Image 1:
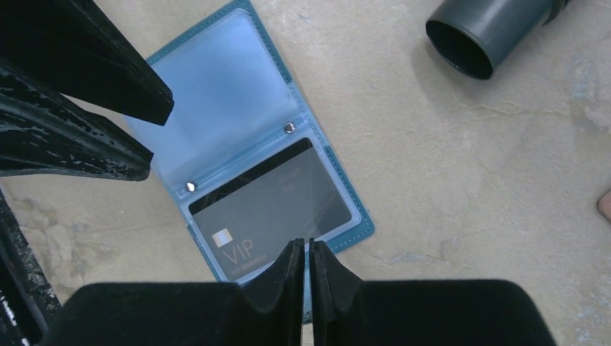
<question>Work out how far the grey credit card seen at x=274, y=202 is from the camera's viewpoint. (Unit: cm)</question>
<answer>Around 18.3 centimetres.</answer>
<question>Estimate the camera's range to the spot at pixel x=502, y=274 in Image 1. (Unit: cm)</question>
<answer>Around 18.1 centimetres.</answer>
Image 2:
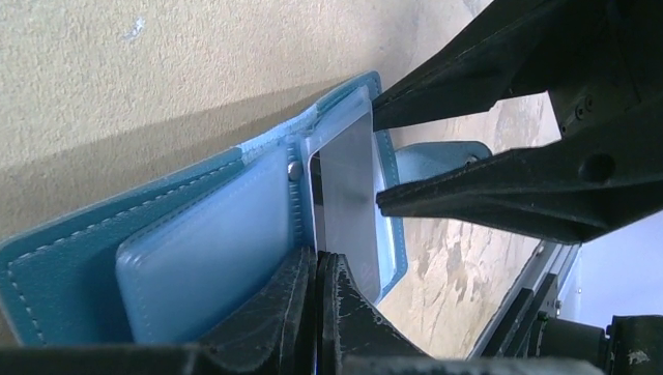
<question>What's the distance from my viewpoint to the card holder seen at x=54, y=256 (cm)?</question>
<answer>Around 9.0 centimetres.</answer>
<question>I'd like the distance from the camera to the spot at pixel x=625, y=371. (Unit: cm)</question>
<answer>Around 37.6 centimetres.</answer>
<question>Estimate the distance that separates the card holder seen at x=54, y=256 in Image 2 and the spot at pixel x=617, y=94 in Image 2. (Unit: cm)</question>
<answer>Around 17.0 centimetres.</answer>
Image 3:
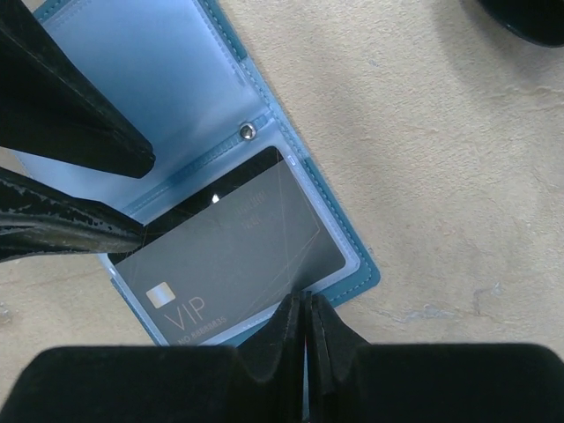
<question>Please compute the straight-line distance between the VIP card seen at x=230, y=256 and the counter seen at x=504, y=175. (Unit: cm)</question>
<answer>Around 11.0 centimetres.</answer>
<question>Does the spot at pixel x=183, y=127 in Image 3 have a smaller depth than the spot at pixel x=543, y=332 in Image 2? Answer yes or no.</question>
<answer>Yes.</answer>
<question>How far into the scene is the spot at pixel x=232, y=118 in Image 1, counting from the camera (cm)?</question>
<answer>Around 18.1 centimetres.</answer>
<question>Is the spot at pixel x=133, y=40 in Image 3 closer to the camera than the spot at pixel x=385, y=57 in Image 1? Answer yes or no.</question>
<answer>Yes.</answer>
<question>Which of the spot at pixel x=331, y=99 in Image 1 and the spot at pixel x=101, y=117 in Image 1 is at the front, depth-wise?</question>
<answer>The spot at pixel x=101, y=117 in Image 1.</answer>
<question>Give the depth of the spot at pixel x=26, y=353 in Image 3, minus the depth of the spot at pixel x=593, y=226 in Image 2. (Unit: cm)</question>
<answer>3.6 centimetres.</answer>
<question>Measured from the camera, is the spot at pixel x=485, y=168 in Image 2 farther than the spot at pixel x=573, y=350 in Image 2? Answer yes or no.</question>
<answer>No.</answer>
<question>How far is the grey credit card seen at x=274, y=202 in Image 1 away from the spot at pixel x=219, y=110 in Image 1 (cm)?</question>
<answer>Around 6.2 centimetres.</answer>
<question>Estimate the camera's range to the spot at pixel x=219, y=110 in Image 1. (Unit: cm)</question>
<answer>Around 18.0 centimetres.</answer>
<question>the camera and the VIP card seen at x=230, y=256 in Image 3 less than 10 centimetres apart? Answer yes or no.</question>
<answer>No.</answer>
